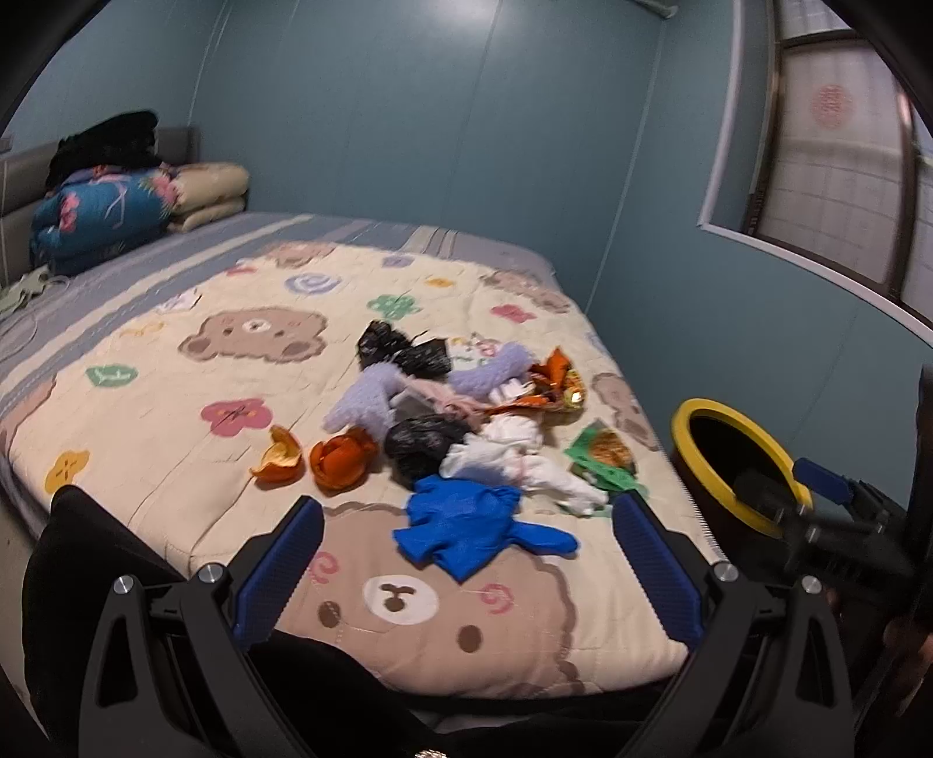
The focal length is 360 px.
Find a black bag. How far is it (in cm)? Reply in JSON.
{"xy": [419, 443], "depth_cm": 27.9}
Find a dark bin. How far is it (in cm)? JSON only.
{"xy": [700, 413], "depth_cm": 47.8}
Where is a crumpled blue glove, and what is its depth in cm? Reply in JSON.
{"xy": [467, 525], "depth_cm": 23.9}
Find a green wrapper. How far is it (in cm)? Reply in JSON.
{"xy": [603, 455], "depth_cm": 33.2}
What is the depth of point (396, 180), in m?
1.58
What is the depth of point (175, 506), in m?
0.20
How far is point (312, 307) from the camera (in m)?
0.56
